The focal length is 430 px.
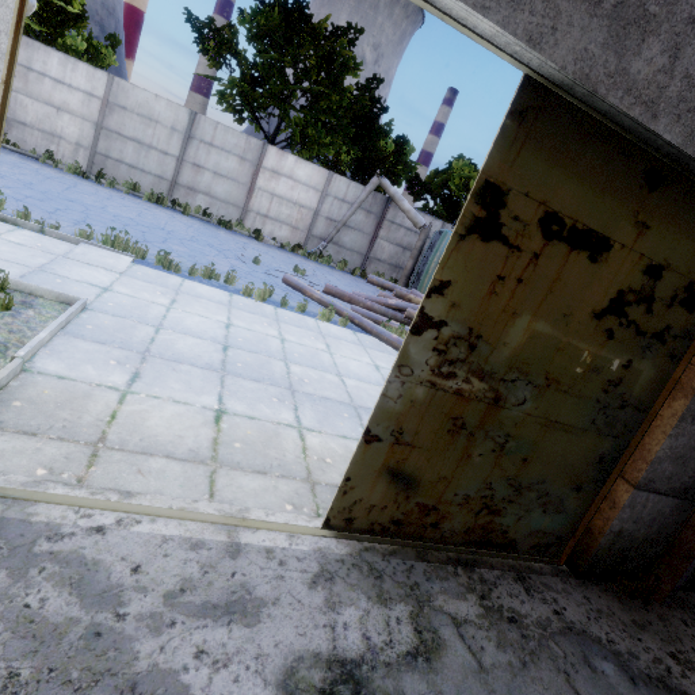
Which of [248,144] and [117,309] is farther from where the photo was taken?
[248,144]

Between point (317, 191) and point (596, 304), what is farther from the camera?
point (317, 191)

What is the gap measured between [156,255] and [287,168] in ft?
33.8

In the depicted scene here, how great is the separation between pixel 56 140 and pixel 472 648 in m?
19.8

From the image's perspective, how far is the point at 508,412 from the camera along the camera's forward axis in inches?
151

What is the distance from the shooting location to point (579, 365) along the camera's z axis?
381 cm

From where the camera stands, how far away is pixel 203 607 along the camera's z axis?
9.49 feet

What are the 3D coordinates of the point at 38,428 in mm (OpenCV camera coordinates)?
(-2652, 687, 3891)

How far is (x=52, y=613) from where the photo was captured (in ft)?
8.38

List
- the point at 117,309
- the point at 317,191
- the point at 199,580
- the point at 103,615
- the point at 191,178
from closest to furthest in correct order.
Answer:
the point at 103,615, the point at 199,580, the point at 117,309, the point at 191,178, the point at 317,191

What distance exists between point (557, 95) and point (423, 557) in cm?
393

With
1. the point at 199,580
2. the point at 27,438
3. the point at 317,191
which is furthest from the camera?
the point at 317,191

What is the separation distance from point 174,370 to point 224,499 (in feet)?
7.52

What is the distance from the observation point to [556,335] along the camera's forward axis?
3623mm

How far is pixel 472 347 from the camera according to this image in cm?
349

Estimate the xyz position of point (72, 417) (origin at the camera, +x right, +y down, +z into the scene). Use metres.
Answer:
(-2.54, 0.64, 4.17)

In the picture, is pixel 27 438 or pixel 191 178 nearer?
pixel 27 438

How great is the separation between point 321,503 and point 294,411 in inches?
66.8

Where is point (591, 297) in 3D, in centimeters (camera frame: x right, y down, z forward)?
(206, -43, 355)

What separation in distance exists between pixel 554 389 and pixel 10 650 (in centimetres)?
402

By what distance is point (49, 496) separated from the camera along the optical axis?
3186 millimetres

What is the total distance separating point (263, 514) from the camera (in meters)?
3.92

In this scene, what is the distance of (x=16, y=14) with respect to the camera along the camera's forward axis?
2.18 m
